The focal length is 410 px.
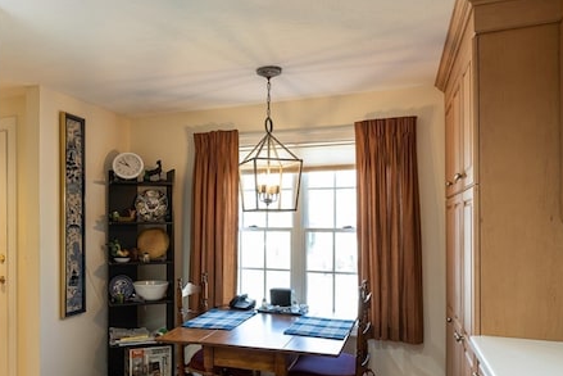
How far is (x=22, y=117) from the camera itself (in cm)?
313

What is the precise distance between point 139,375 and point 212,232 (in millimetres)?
1345

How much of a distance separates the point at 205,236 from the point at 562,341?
99.7 inches

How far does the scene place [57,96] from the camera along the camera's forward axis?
3.16m

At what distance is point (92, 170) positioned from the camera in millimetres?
3464

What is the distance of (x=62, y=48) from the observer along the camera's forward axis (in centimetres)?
237

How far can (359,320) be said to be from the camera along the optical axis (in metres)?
2.42

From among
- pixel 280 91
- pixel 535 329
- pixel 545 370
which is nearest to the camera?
pixel 545 370

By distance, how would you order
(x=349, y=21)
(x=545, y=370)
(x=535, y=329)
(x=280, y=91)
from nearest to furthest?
(x=545, y=370)
(x=535, y=329)
(x=349, y=21)
(x=280, y=91)

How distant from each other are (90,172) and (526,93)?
311cm

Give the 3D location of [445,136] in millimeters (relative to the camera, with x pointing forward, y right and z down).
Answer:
(3046, 1160, -356)

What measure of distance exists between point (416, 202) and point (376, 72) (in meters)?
0.95

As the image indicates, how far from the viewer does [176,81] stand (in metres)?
2.99

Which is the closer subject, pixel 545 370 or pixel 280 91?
pixel 545 370

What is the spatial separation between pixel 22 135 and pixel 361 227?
2703 mm

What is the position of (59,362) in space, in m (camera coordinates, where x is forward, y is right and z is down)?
(3.00, -1.72, 1.35)

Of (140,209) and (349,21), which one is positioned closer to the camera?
(349,21)

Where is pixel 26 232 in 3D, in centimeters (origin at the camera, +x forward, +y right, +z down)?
(302, -195, 34)

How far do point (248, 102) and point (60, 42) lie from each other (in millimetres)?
1548

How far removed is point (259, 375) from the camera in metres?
3.20

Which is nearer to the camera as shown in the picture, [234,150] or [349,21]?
[349,21]

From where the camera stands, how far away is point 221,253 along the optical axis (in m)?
3.42

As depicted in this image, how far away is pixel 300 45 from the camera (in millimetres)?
2448
